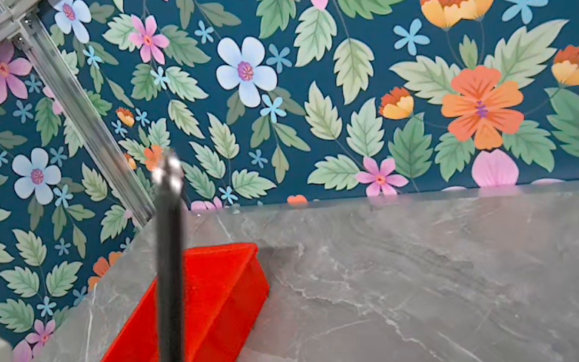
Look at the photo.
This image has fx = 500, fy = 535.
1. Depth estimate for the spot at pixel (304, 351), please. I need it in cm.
Roughly 49.8 cm.
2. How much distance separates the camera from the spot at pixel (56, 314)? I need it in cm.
Roughly 79.7 cm.
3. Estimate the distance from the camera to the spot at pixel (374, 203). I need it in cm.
Roughly 64.9 cm.
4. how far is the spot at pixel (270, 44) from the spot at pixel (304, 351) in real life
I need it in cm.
Roughly 34.6 cm.
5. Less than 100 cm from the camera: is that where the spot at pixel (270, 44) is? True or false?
True.
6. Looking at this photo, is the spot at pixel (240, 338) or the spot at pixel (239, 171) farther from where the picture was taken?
The spot at pixel (239, 171).
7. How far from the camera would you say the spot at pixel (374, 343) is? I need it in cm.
Roughly 47.7 cm.
